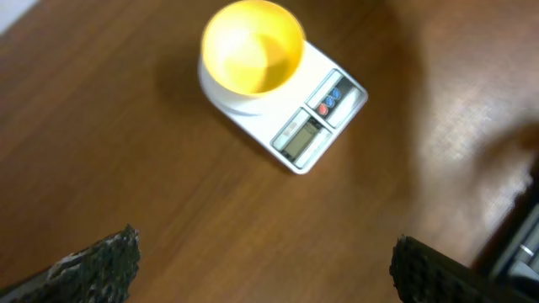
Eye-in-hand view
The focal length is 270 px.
**How far forward until the jaws are level with the pale-yellow bowl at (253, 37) (centimeters)? Format: JSON**
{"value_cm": 32.3}

**How far forward until the jaws are level with the white scale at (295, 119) (centimeters)? Format: JSON**
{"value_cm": 28.0}

**Exercise: find the lateral displacement from the fingertips to the white scale. [centimeters] Format: JSON Count left as positive.**
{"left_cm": -3.4}

**Relative to the gripper, how far over to the left or right is the pale-yellow bowl (centimeters)? Format: JSON Positive means left.**
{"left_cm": 2.1}

**The pale-yellow bowl: does the gripper go up or down in its camera picture to point straight at it? Format: JSON**
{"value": "up"}

